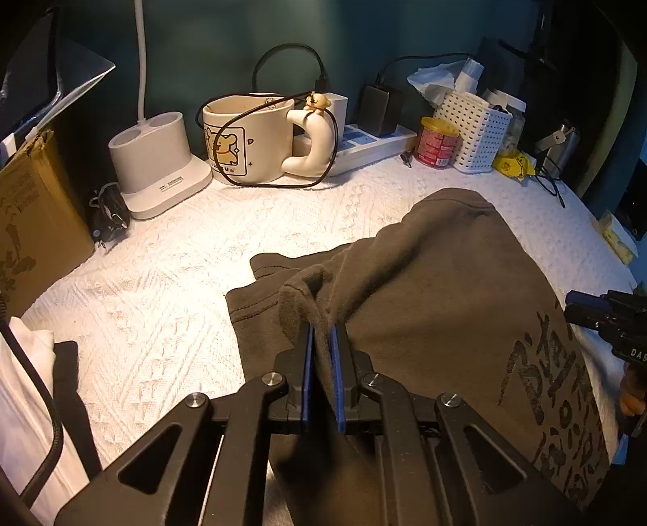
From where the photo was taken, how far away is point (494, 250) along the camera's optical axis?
0.192 meters

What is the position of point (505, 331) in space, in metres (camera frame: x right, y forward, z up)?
(0.138, 0.146, -0.051)

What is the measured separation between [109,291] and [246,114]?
0.591ft

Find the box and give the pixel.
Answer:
(36, 227)

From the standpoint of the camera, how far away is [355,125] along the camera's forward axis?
31.4 cm

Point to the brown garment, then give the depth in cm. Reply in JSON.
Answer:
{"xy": [437, 292], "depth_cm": 15.8}

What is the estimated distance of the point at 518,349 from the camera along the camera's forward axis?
138mm

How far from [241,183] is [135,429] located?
0.236 metres

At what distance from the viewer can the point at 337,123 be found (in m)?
0.246

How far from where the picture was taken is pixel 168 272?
0.163 m

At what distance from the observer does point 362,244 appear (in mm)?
175

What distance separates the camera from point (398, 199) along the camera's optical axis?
25.1cm

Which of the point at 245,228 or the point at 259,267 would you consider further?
the point at 245,228

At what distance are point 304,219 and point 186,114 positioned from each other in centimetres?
19.6

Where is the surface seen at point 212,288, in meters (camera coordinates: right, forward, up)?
(-0.077, 0.161, -0.018)

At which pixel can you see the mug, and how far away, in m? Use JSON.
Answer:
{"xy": [246, 140], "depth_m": 0.204}

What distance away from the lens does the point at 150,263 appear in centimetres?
16.5

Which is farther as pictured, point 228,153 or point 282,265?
point 228,153

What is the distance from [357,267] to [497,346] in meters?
0.119

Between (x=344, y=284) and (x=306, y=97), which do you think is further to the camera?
(x=306, y=97)
